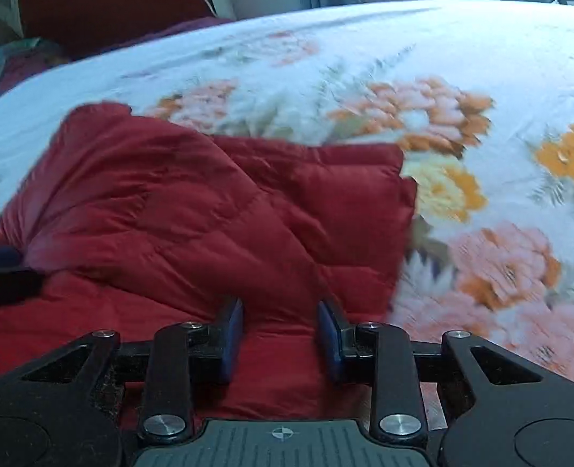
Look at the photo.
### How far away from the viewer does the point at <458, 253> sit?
0.195 meters or so.

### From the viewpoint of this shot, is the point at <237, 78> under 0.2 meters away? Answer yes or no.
No

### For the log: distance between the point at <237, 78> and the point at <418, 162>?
Looks like 0.215 meters.

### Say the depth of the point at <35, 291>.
0.152 meters, roughly.

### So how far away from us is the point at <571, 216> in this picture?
I'd say 0.188 meters.

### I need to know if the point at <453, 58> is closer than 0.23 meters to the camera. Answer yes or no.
No

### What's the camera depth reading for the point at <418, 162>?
0.248 meters or so.

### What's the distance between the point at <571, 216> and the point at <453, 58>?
Approximately 0.210 meters.

